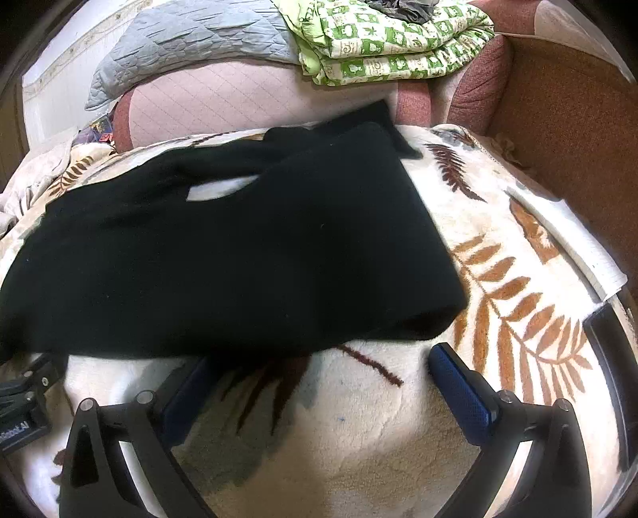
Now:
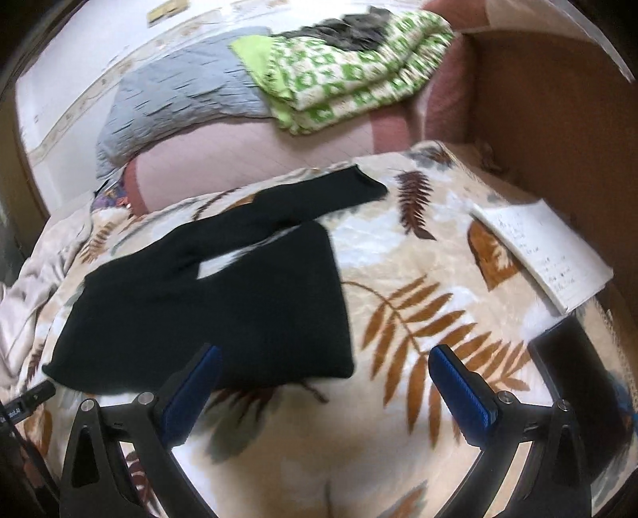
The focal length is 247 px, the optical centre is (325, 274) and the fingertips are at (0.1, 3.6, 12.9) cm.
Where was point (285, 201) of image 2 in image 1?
[303, 140]
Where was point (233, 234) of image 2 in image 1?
[236, 161]
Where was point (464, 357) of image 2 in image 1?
[541, 327]
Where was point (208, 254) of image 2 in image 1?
[203, 178]
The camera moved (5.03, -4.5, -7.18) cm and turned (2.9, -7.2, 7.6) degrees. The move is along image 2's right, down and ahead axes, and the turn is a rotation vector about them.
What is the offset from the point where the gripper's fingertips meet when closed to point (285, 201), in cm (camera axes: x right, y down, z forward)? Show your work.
Same point in image 1: (303, 140)
Lens distortion: too large to triangulate
Depth by eye ≈ 34.6 cm
Right of the camera ≈ -5.8 cm
Down from the camera ≈ -10.7 cm
Offset = (right, down, depth) - fingertips = (-5.8, -10.7, 34.6) - (0.1, 3.6, 12.9) = (-5.9, -14.3, 21.7) cm
Between the fingers? no
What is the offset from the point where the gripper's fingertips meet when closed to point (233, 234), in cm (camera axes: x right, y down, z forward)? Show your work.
Same point in image 1: (236, 161)
Lens distortion: too large to triangulate
Depth by eye ≈ 31.2 cm
Right of the camera ≈ -12.4 cm
Down from the camera ≈ -5.4 cm
Offset = (right, down, depth) - fingertips = (-12.4, -5.4, 31.2) - (0.1, 3.6, 12.9) = (-12.5, -9.0, 18.3) cm
Between the fingers? no
